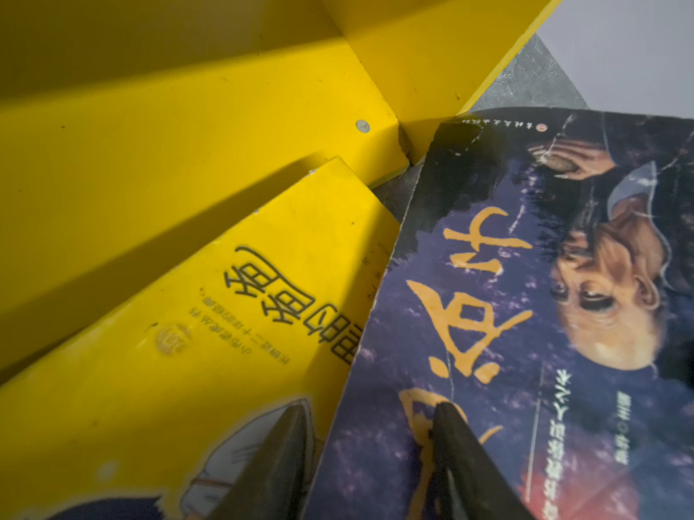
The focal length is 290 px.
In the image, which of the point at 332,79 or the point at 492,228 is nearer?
the point at 492,228

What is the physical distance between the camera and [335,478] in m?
0.08

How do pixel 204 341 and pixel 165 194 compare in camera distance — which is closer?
pixel 204 341

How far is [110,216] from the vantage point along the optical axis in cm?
13.9

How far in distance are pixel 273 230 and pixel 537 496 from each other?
113mm

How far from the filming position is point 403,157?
0.21m

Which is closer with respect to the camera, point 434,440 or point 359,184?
point 434,440

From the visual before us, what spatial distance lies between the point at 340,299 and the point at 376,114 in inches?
5.70

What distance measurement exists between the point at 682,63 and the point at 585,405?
1.333 ft

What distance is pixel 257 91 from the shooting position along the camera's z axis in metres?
0.18

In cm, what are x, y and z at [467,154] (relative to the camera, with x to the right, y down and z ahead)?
(6.0, -4.9, 14.0)

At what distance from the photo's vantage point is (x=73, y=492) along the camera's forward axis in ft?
0.24

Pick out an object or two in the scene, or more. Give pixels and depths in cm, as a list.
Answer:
- purple book [551, 337]: 9.5 cm
- yellow book [145, 382]: 8.5 cm

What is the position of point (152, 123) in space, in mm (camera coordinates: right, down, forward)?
(-99, -66, 155)

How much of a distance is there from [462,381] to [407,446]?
2.5 cm

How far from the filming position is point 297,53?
19.8 cm

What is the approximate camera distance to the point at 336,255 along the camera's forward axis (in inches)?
5.05

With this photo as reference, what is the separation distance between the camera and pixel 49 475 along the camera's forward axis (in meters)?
0.07
